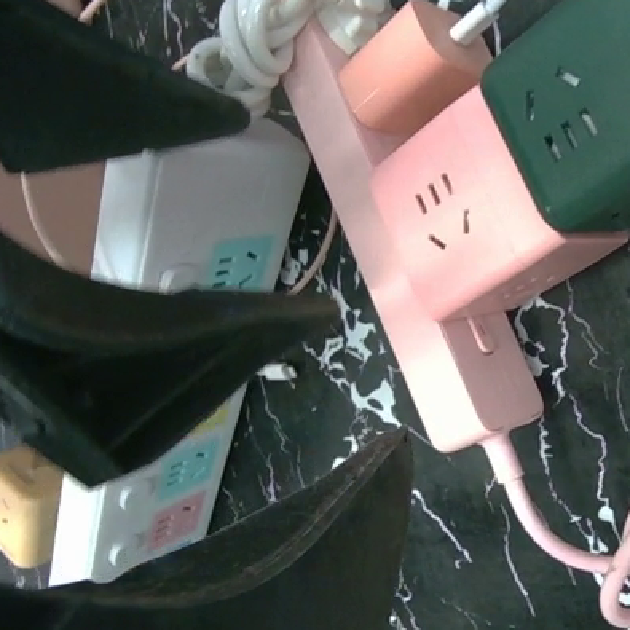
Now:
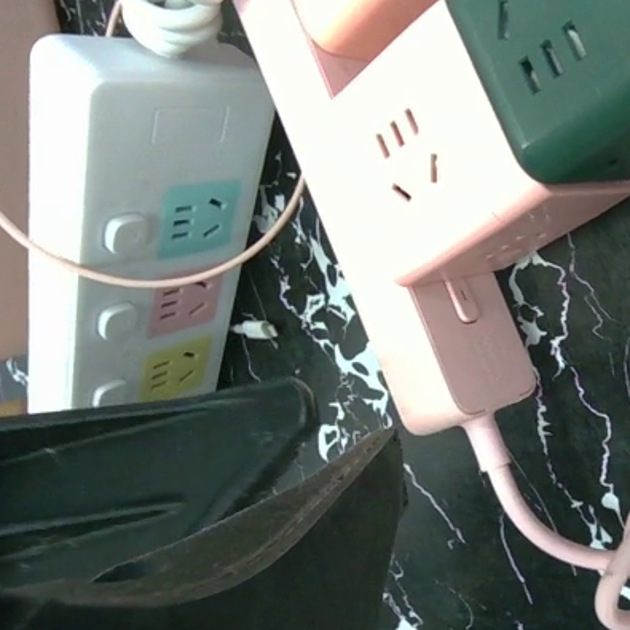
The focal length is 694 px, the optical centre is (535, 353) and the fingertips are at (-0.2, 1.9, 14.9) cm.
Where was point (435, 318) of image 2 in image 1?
[460, 349]
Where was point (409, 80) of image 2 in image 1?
[445, 151]
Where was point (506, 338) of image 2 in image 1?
[517, 368]
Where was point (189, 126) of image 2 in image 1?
[236, 189]
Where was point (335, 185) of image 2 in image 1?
[376, 237]
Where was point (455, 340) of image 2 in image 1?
[477, 367]
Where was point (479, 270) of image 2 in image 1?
[494, 310]
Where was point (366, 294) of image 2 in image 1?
[399, 330]
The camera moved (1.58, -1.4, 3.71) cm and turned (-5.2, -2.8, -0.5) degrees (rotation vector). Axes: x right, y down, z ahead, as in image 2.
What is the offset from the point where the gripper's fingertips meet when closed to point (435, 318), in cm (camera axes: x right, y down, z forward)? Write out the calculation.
Same point in image 1: (460, 349)
Lens distortion: small
Without the rotation = (460, 349) rotated by (5.2, 2.8, 0.5) degrees = (494, 285)
Parallax in x = 494 - 435 = 59 px
Pixels from centre = 494 - 535 = -41 px
Depth = (focal length * move right - pixels from centre * move ahead) / parallax = (694 * 1.58 - (-41) * 3.71) / 59 = (1096.52 - (-152.11)) / 59 = 1248.63 / 59 = 21.2 cm
Right of the camera = (x - centre x) * depth / focal length = (435 - 535) * 21.2 / 694 = -3.1 cm
Down from the camera = (y - centre y) * depth / focal length = (318 - 353) * 21.2 / 694 = -1.1 cm
From the fingertips = (right, down, depth) - fingertips = (-3.1, -1.1, 21.2) - (-0.2, 1.9, 14.9) = (-2.9, -3.0, 6.3) cm
If I closed now, would that point be between the fingertips? no
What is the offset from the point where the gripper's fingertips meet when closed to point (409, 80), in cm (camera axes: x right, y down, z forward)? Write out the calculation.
Same point in image 1: (445, 151)
Lens distortion: small
Without the rotation = (445, 151) rotated by (5.2, 2.8, 0.5) degrees = (479, 81)
Parallax in x = 479 - 409 = 70 px
Pixels from centre = 479 - 535 = -56 px
Depth = (focal length * move right - pixels from centre * move ahead) / parallax = (694 * 1.58 - (-56) * 3.71) / 70 = (1096.52 - (-207.76)) / 70 = 1304.28 / 70 = 18.6 cm
Right of the camera = (x - centre x) * depth / focal length = (409 - 535) * 18.6 / 694 = -3.4 cm
Down from the camera = (y - centre y) * depth / focal length = (80 - 353) * 18.6 / 694 = -7.3 cm
From the fingertips = (right, down, depth) - fingertips = (-3.4, -7.3, 18.6) - (-0.2, 1.9, 14.9) = (-3.2, -9.2, 3.7) cm
If I closed now, would that point be between the fingertips? no
